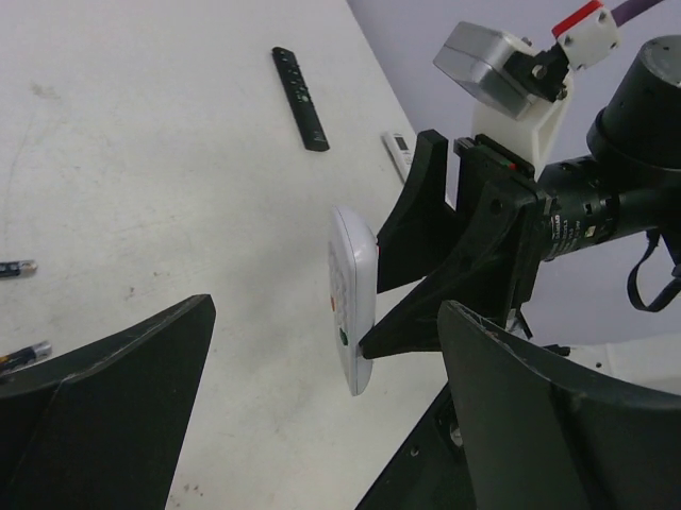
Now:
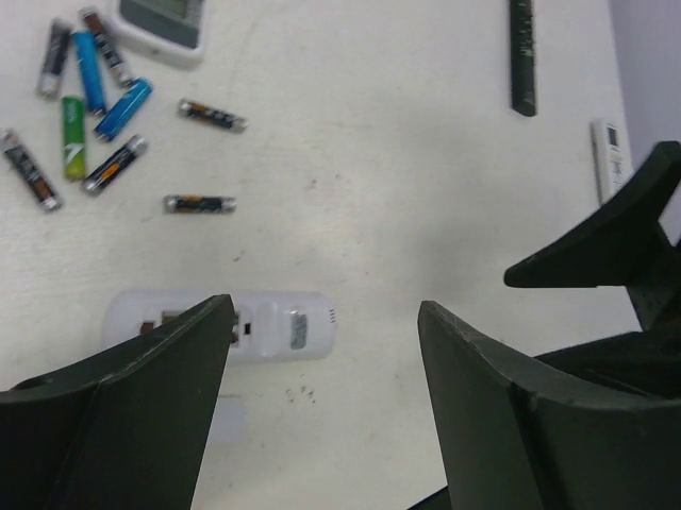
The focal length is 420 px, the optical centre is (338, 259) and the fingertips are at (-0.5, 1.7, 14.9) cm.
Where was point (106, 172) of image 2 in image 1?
out of view
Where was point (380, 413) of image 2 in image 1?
[272, 471]
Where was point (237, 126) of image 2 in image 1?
[27, 270]
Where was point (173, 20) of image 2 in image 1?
out of view
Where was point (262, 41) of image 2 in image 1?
[27, 176]
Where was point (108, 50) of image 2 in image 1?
out of view
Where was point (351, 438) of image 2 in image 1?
[252, 507]
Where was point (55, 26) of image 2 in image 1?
out of view
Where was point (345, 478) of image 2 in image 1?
out of view
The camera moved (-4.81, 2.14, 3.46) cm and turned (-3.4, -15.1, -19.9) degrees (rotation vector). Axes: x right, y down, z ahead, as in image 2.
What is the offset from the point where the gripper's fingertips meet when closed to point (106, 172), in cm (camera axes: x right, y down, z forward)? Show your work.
Match in image 1: out of view, so can't triangulate
Depth: about 22.4 cm
Right of the camera = (x - centre x) * depth / focal length = (106 - 338) * 22.4 / 420 = -12.4 cm
Down from the camera = (y - centre y) * depth / focal length = (172 - 259) * 22.4 / 420 = -4.6 cm
From the fingertips = (right, down, depth) - fingertips = (-12.4, -4.6, 22.4) - (-0.5, 1.7, 14.9) = (-11.9, -6.3, 7.5) cm
Is that point where the fingertips would close? no
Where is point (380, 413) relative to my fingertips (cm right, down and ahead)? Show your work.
Match in image 1: (272, 471)
Lens distortion: small
Corrected for the turn = (272, 471) rotated by (3.4, 15.1, 19.9) degrees = (321, 421)
Parallax in x = 321 - 380 = -59 px
Pixels from centre = 321 - 338 = -17 px
Depth = (focal length * move right - pixels from centre * move ahead) / parallax = (420 * (-4.81) - (-17) * 3.46) / (-59) = (-2020.2 - (-58.82)) / (-59) = -1961.38 / (-59) = 33.2 cm
Right of the camera = (x - centre x) * depth / focal length = (380 - 338) * 33.2 / 420 = 3.3 cm
Down from the camera = (y - centre y) * depth / focal length = (413 - 259) * 33.2 / 420 = 12.2 cm
From the fingertips = (right, down, depth) - fingertips = (3.3, 12.2, 33.2) - (-0.5, 1.7, 14.9) = (3.8, 10.5, 18.3) cm
Is that point where the fingertips would close? no
